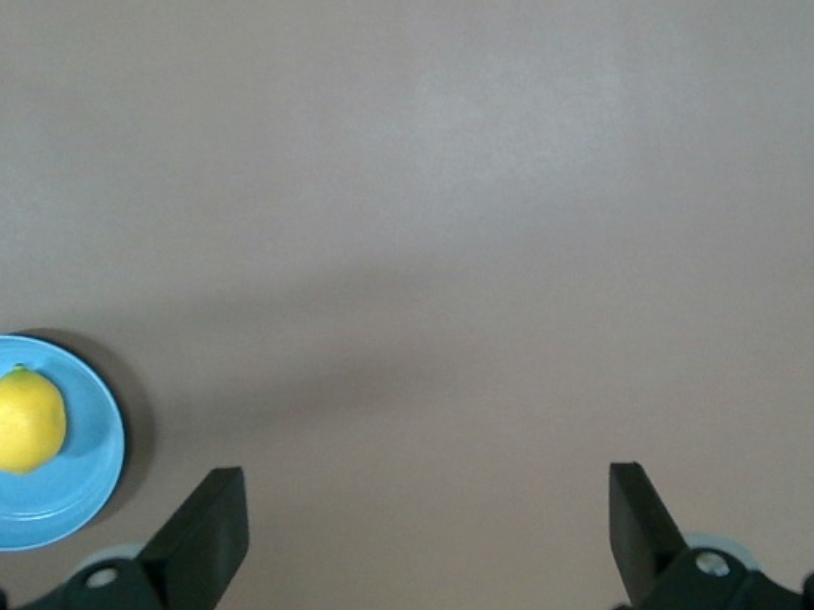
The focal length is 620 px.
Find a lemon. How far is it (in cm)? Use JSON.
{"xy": [23, 413], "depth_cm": 51.5}
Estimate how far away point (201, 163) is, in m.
0.566
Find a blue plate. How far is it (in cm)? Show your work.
Location: (8, 512)
Edge pixels: (40, 341), (40, 545)
Apparent size = 545 − 341 = 204 px
Real size ≈ 18.9 cm
Distance = focal length × real size / apparent size = 620 × 18.9 / 204 = 57.4 cm
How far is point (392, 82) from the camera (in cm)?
57.4
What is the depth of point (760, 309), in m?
0.621
